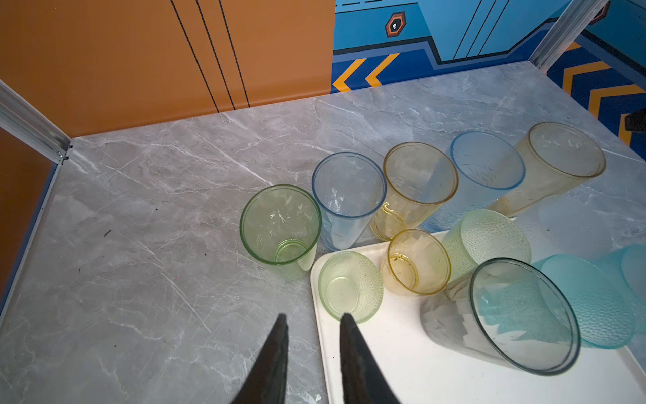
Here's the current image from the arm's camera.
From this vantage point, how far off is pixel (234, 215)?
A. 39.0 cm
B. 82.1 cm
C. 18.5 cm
A
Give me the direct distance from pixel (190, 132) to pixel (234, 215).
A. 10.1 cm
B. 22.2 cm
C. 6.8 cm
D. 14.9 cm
B
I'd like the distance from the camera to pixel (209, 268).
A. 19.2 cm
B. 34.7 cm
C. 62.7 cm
B
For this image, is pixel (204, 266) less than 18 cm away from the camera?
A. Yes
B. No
B
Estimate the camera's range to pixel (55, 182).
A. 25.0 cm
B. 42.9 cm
B
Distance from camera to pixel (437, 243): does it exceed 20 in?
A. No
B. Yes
A
